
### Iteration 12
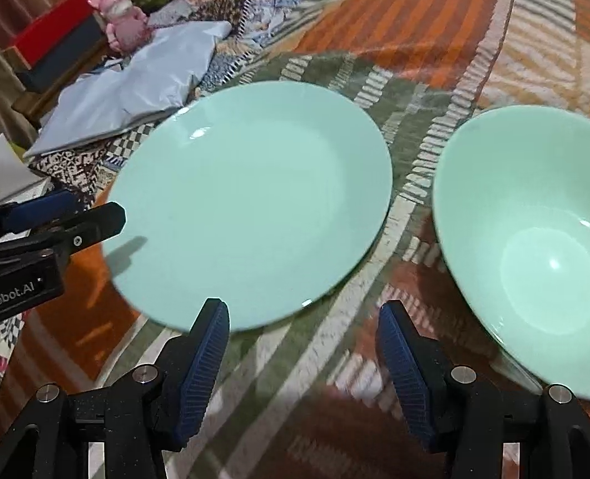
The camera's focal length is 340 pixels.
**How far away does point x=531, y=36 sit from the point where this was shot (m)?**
0.223 meters


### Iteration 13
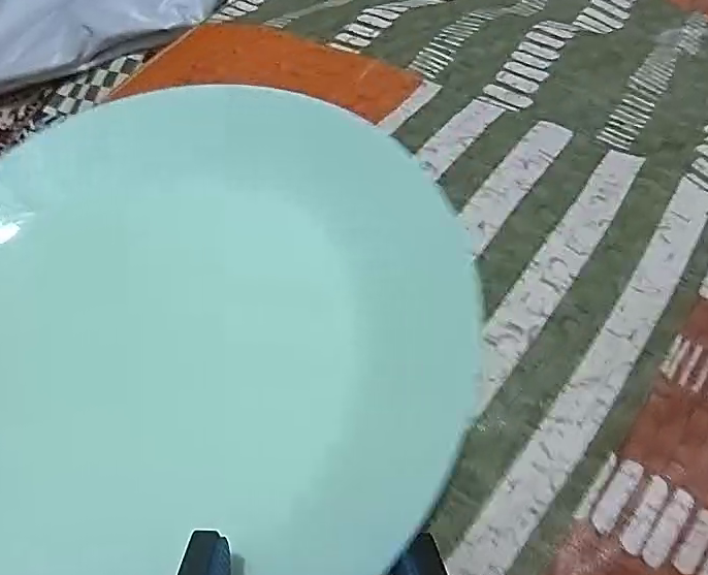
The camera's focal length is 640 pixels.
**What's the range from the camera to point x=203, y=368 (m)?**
0.152 meters

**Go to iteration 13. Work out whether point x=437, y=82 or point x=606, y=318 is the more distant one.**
Point x=437, y=82


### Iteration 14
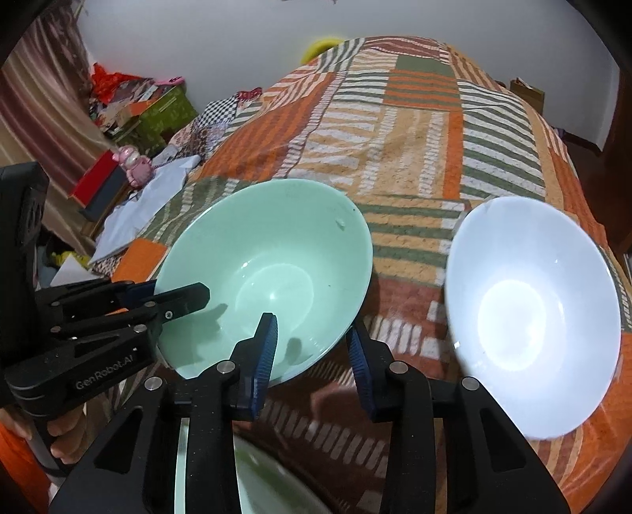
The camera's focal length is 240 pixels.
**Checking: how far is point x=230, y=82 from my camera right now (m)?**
1.191 meters

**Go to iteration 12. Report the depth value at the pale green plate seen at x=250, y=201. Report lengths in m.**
0.201 meters

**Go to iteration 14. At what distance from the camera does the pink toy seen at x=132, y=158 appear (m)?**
0.713 meters

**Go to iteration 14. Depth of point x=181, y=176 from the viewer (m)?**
0.647 meters

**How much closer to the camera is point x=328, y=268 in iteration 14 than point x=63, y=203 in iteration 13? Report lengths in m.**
0.034 meters

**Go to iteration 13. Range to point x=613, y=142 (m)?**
0.178 meters

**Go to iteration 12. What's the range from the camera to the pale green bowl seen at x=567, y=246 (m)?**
0.138 meters

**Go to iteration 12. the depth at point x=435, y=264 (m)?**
0.154 meters

